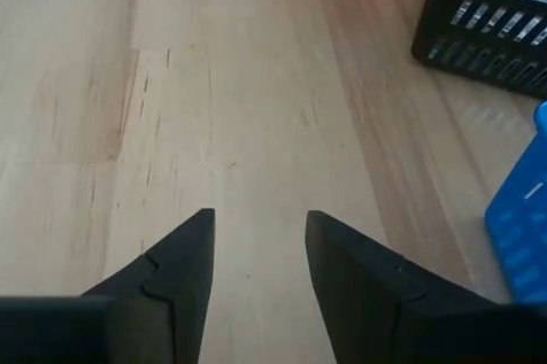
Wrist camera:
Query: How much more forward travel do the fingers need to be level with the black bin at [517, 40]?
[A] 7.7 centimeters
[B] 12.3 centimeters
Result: A
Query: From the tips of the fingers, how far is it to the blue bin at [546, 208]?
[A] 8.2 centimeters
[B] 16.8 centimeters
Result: A
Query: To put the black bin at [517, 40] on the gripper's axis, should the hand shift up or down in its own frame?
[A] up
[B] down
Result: A
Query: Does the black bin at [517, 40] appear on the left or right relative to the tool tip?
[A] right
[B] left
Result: A
